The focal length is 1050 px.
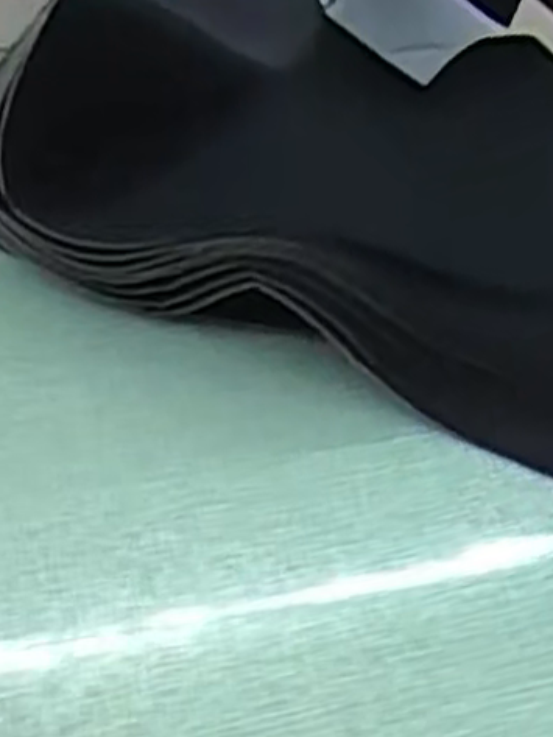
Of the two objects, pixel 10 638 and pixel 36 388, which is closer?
pixel 10 638

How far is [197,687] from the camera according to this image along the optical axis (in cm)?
32.6

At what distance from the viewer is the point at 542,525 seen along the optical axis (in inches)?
15.17

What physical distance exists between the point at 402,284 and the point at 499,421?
66 mm

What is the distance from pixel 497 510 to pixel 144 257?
168mm

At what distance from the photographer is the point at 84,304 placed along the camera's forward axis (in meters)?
0.46

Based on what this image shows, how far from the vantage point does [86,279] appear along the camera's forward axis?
44.7cm

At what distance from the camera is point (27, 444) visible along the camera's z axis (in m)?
0.40

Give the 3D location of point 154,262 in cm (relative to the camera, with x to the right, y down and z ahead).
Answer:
(-4.7, -4.0, 42.4)

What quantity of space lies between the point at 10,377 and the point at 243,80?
0.522 feet

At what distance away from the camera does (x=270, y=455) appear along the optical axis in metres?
0.40

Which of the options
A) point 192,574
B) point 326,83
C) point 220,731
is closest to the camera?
point 220,731

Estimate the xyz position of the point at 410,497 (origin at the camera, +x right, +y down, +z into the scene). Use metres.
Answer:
(0.050, 0.048, 0.389)

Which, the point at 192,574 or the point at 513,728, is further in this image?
the point at 192,574

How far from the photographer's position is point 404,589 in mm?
358

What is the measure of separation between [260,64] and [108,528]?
219 mm

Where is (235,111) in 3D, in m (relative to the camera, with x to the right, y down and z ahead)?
(-0.016, -0.106, 0.464)

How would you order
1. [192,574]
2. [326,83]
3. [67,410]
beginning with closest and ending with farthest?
[192,574], [67,410], [326,83]

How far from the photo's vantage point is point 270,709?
1.056 feet

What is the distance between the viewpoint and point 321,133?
0.45 m

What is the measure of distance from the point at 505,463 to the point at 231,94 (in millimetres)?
194

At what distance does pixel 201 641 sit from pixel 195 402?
0.356ft

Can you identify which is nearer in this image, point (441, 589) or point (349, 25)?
point (441, 589)
